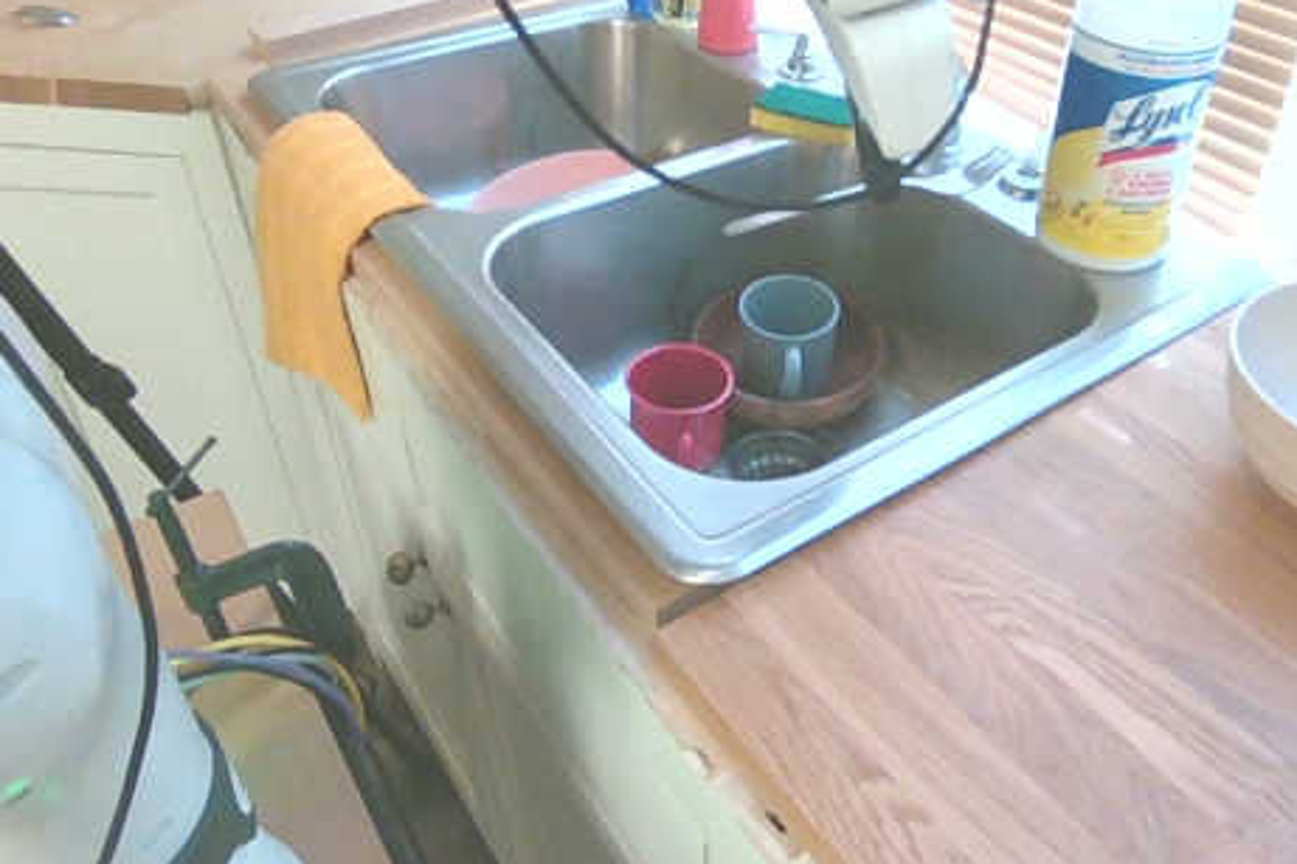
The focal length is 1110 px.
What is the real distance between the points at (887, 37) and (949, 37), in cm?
3.0
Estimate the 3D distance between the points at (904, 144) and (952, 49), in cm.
5.3
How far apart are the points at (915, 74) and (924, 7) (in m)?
0.032
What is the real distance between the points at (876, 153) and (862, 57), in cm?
14.0
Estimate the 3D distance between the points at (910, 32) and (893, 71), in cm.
2.0
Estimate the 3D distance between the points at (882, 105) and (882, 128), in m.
0.014
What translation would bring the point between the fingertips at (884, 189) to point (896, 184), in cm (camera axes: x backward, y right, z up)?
1.3, 0.5, 0.2
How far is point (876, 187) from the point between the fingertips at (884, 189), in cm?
1.7
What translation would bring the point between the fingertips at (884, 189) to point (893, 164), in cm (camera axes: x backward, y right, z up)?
2.8, 0.1, 1.2
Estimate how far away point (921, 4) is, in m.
0.531
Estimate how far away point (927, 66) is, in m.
0.537
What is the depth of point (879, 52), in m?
0.531
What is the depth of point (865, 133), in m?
0.655
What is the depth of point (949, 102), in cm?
55.1
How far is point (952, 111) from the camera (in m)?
0.554
